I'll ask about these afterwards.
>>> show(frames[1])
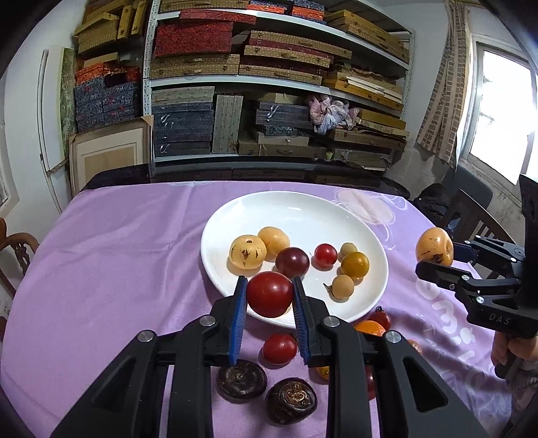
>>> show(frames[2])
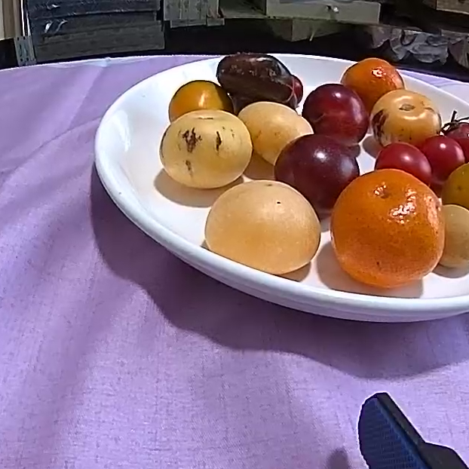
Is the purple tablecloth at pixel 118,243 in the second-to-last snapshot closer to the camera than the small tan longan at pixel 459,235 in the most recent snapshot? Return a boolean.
false
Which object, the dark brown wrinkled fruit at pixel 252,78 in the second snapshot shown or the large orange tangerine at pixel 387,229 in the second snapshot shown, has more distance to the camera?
the dark brown wrinkled fruit
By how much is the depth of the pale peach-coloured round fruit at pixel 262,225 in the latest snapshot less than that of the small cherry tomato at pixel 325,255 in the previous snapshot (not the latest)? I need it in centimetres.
9.1 cm
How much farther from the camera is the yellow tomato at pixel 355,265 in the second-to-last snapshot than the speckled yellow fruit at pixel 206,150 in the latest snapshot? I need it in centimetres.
3.4 cm
